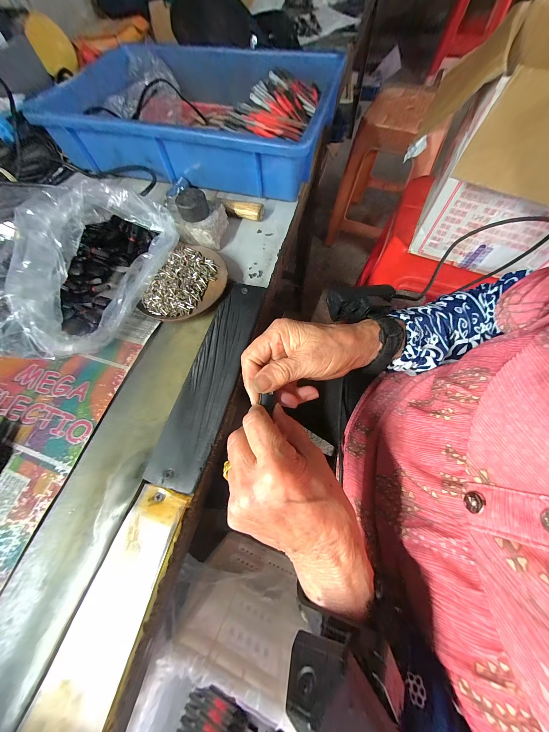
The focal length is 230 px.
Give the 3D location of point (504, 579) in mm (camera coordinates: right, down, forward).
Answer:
(124, 115, 125)

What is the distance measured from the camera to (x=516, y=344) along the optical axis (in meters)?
0.173

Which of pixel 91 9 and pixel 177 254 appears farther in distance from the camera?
pixel 91 9

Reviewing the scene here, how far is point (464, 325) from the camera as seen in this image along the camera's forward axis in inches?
9.98

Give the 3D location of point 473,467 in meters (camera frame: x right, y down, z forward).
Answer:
(0.133, 0.068, 0.155)

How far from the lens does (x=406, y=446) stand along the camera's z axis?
21.8cm

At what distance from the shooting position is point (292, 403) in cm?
21.1

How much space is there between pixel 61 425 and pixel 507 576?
35.7 cm

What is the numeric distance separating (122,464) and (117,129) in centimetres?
44.0

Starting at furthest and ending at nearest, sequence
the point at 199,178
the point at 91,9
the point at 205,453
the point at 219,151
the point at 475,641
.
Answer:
the point at 91,9, the point at 199,178, the point at 219,151, the point at 205,453, the point at 475,641

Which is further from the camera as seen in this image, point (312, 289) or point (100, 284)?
point (312, 289)

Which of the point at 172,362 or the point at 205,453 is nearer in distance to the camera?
the point at 205,453

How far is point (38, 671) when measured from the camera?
6.25 inches

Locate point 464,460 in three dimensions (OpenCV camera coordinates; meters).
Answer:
(0.133, 0.066, 0.162)

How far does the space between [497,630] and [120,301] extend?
15.13 inches

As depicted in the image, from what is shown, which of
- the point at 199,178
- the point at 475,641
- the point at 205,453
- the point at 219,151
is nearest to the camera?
the point at 475,641

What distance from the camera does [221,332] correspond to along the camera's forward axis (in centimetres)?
25.8

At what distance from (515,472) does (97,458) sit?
0.321 m

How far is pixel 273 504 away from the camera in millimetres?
132

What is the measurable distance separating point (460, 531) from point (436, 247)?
48.8 centimetres

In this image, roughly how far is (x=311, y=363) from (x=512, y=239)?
0.448m

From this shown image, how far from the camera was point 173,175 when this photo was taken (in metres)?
0.364

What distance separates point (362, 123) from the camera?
0.804m
